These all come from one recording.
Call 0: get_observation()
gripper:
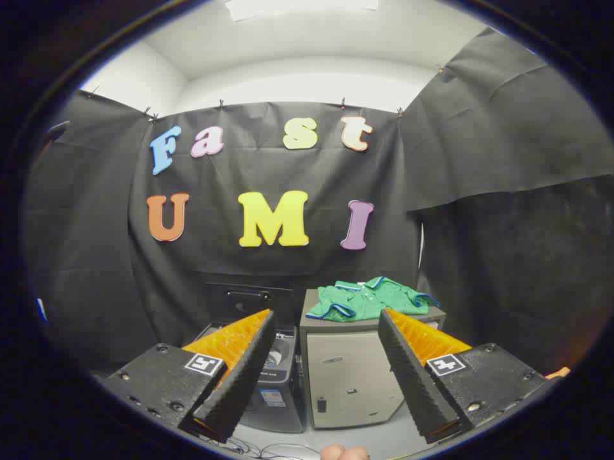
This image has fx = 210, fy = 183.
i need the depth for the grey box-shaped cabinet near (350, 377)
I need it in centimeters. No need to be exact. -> 44 centimeters.
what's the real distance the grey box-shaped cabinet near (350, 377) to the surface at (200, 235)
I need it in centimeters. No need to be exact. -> 105 centimeters.
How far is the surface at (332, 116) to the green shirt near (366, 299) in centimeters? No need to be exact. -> 116 centimeters.
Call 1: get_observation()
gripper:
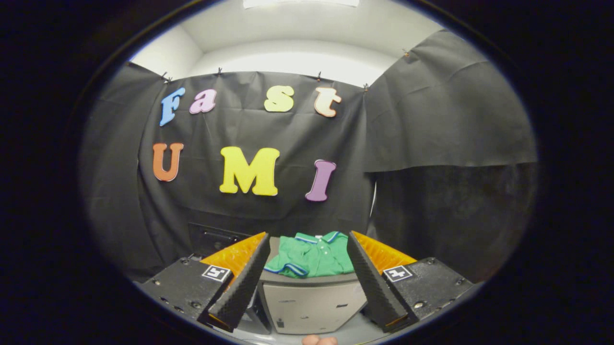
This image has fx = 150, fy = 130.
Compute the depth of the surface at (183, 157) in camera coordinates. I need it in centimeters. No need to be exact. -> 77 centimeters.
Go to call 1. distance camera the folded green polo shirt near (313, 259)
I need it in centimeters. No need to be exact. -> 41 centimeters.
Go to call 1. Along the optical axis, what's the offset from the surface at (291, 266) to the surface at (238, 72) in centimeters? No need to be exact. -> 50 centimeters.
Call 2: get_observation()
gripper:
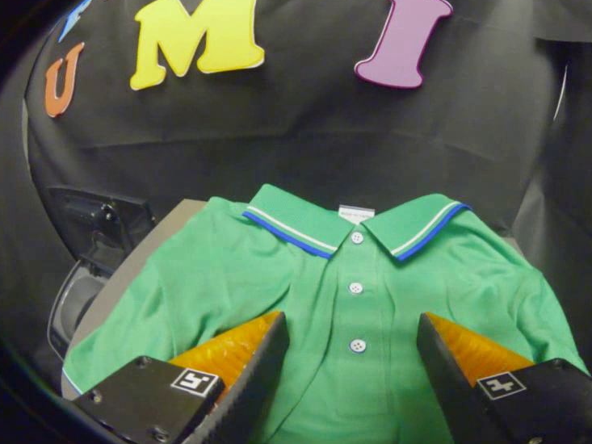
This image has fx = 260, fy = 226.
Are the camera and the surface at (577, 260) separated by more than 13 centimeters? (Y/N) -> Y.
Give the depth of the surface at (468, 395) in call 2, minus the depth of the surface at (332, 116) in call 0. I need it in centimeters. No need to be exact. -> -103 centimeters.
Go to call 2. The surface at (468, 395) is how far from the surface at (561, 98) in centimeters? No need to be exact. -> 56 centimeters.
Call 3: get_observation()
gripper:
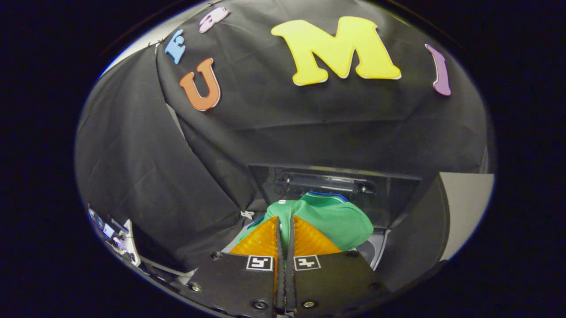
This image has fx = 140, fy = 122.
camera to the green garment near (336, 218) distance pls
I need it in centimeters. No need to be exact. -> 13 centimeters.
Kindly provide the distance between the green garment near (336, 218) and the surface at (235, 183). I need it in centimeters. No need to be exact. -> 101 centimeters.
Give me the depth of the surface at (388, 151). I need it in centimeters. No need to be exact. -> 47 centimeters.
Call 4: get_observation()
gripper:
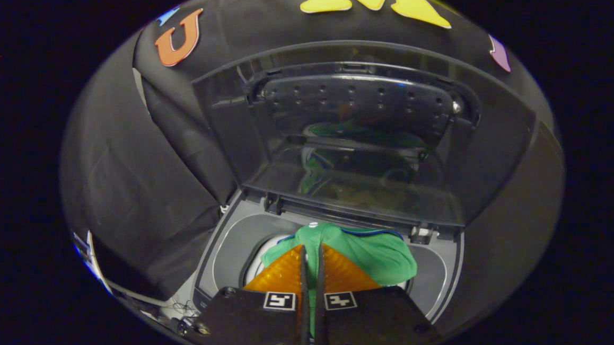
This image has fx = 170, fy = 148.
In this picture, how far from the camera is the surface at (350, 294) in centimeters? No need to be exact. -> 6 centimeters.
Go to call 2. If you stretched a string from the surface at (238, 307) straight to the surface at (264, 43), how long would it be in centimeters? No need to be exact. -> 52 centimeters.
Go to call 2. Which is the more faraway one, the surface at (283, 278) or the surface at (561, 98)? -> The surface at (561, 98).
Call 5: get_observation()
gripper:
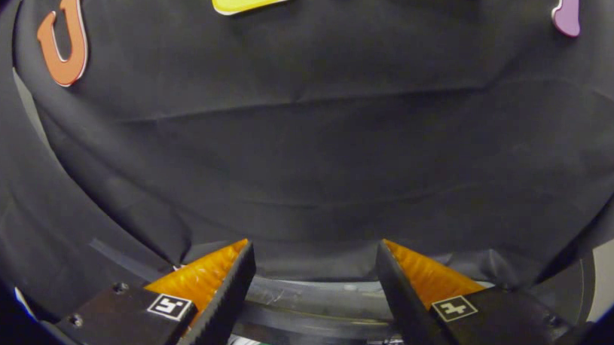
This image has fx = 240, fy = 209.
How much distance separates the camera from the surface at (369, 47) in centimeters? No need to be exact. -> 27 centimeters.
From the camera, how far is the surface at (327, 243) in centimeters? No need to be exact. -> 73 centimeters.
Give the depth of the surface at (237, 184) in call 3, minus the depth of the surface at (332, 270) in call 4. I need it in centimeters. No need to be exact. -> 95 centimeters.
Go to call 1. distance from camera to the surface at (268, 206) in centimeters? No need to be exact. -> 88 centimeters.
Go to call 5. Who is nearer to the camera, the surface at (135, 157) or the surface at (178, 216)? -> The surface at (135, 157).
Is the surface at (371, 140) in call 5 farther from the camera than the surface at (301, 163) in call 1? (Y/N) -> N.
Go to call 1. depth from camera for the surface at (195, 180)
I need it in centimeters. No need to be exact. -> 79 centimeters.
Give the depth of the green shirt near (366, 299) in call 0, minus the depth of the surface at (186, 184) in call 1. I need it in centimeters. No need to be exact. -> -20 centimeters.
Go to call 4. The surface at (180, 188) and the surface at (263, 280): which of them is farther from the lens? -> The surface at (180, 188).
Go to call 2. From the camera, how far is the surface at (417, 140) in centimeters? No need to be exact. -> 48 centimeters.
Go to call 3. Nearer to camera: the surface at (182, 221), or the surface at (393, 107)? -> The surface at (393, 107).
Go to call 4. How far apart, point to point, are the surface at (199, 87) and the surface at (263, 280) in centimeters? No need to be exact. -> 21 centimeters.
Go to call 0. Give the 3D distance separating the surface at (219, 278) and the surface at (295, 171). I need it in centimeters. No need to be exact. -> 78 centimeters.
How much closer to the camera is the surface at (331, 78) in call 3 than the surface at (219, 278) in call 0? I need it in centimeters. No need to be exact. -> 68 centimeters.
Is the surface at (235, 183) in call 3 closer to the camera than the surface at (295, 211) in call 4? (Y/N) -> N.
